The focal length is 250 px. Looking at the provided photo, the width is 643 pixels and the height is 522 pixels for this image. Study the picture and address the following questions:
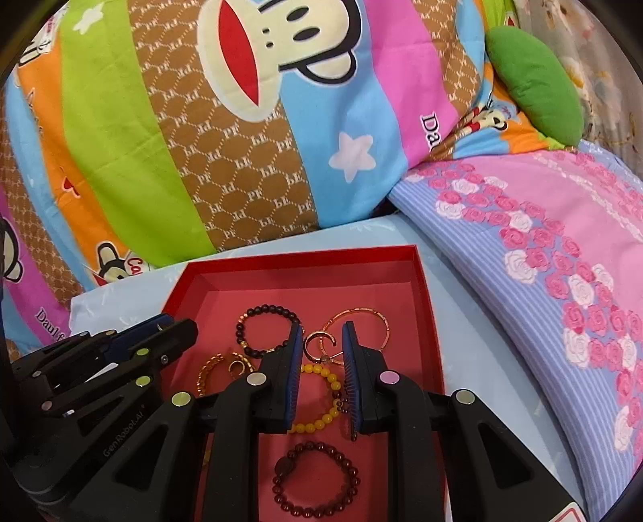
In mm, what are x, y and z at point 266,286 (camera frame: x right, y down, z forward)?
(-60, 17, 261)

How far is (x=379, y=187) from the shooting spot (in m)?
0.299

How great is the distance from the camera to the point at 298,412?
0.169 metres

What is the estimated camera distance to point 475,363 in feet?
0.541

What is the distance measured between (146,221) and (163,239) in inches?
1.43

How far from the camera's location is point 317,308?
23.6 centimetres

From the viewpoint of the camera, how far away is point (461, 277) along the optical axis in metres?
0.225

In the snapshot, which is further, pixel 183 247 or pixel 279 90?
pixel 183 247

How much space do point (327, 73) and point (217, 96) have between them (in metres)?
0.120

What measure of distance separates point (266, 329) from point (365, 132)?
0.244 meters

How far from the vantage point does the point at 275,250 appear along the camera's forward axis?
29.7 cm

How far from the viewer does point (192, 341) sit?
0.135 metres

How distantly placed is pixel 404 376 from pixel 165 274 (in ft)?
1.077

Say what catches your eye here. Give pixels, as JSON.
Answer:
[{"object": "gold hoop earring", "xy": [321, 347]}, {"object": "yellow bead bracelet", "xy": [322, 402]}]

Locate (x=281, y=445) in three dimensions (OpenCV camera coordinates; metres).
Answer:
(-0.031, 0.132, 0.151)

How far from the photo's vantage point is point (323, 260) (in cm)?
22.9

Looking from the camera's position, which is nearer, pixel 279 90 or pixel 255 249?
pixel 279 90

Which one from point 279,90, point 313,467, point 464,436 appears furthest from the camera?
point 279,90
